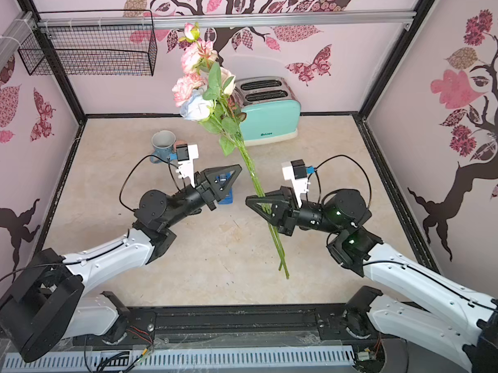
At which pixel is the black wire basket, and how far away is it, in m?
(44, 51), 0.980 m
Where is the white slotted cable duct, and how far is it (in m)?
(37, 363), 0.710 m
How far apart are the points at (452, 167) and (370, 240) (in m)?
0.447
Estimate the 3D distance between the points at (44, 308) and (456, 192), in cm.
101.1
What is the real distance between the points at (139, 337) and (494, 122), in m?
0.998
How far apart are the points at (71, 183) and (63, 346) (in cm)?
47.9
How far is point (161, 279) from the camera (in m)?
0.831
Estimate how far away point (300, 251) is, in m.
0.880
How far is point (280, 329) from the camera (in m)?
0.754
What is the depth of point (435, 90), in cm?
89.4
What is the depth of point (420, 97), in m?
0.879
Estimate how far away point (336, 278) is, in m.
0.833
